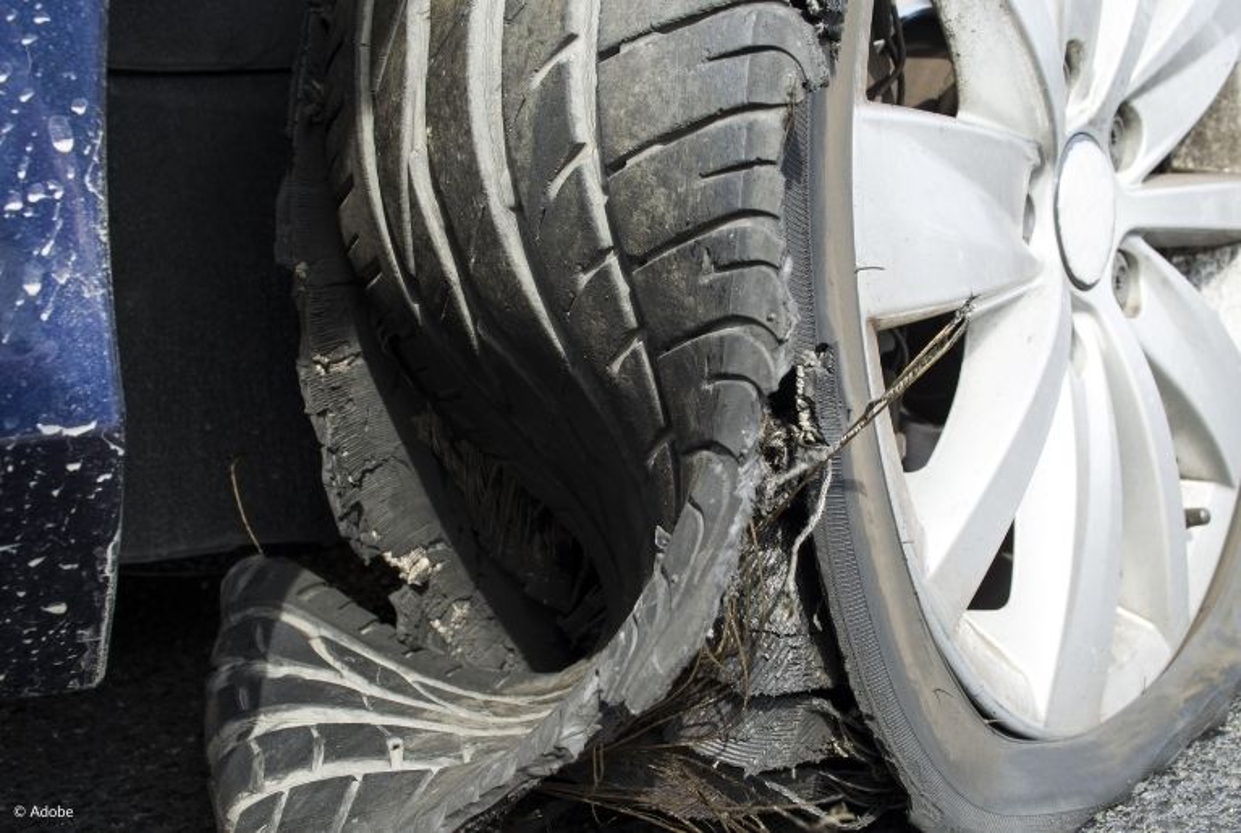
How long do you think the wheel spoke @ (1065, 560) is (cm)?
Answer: about 16.7 cm
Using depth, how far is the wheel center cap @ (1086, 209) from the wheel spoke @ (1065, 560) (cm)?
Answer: about 15.4 cm
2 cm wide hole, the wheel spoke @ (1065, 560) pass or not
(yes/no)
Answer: no
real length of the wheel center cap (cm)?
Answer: about 6.5 cm
